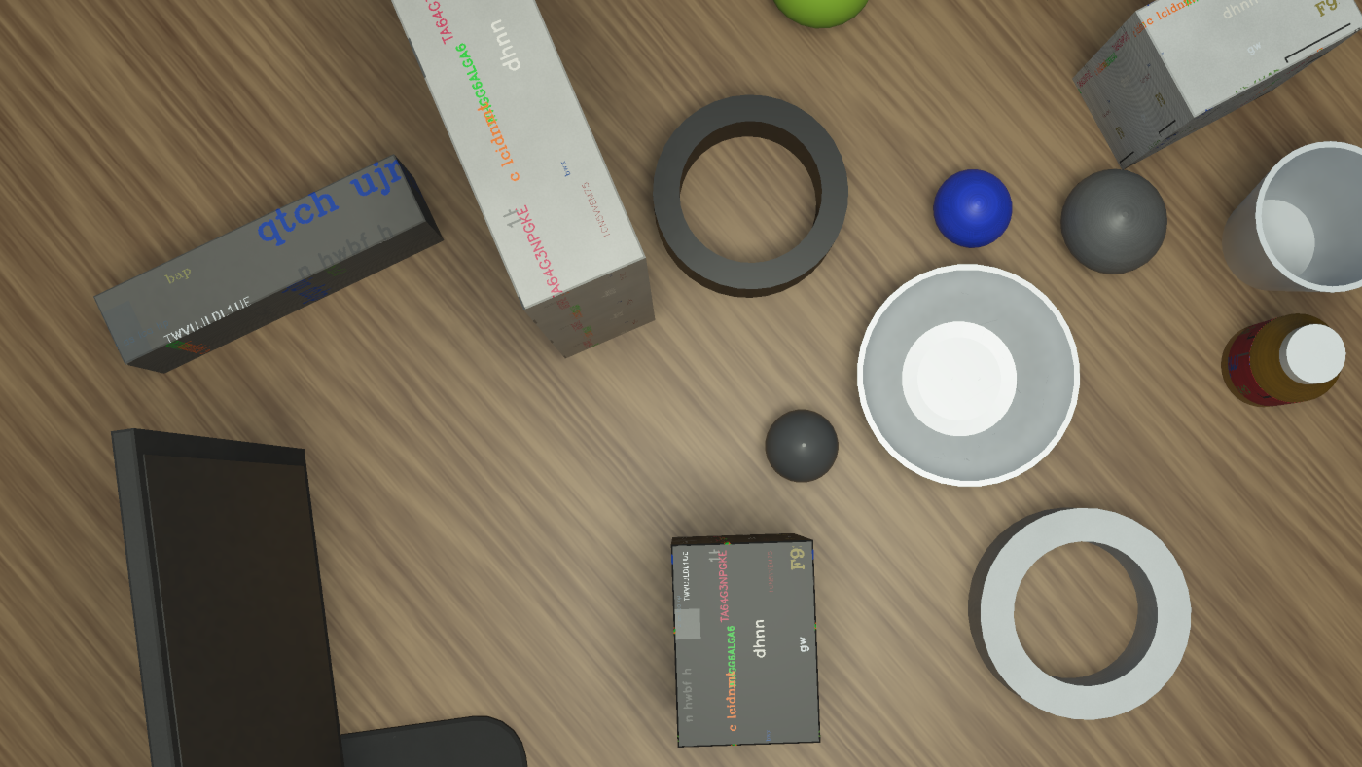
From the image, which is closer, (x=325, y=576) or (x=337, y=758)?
(x=337, y=758)

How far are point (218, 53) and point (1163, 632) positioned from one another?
60.5 centimetres

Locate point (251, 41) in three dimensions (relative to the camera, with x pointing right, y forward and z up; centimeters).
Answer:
(-24.0, 115.3, 19.1)

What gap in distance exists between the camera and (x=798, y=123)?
1.103 meters

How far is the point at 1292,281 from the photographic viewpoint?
1040 millimetres

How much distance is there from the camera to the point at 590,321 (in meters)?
1.001

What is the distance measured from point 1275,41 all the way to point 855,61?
9.82 inches

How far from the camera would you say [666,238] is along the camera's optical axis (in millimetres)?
1099

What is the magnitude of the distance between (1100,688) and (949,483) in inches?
5.25

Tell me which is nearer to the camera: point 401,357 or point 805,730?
point 805,730

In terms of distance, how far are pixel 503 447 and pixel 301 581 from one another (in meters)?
0.192

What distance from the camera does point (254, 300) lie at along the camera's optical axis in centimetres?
106.2

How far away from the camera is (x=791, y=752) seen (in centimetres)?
113.2

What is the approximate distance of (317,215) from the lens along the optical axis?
1.065m

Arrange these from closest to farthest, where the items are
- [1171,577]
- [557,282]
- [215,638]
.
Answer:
1. [215,638]
2. [557,282]
3. [1171,577]

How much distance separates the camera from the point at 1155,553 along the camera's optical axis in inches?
42.93

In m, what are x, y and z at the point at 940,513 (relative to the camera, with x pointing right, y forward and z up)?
(0.143, 1.139, -0.072)
